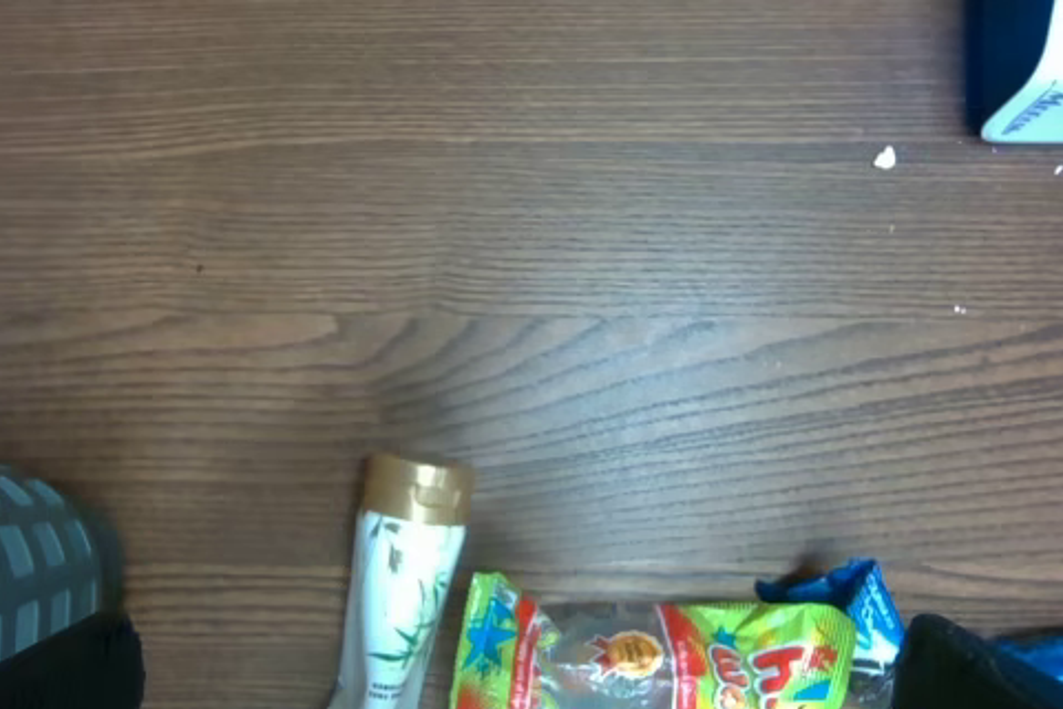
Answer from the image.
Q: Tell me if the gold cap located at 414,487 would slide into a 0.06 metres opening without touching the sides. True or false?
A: True
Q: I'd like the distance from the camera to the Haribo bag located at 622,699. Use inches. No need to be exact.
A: The Haribo bag located at 622,699 sits about 12 inches away.
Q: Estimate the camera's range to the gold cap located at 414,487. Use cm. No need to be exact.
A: Estimated at 30 centimetres.
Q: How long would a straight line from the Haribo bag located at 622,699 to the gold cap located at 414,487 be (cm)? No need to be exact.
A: Roughly 13 centimetres.
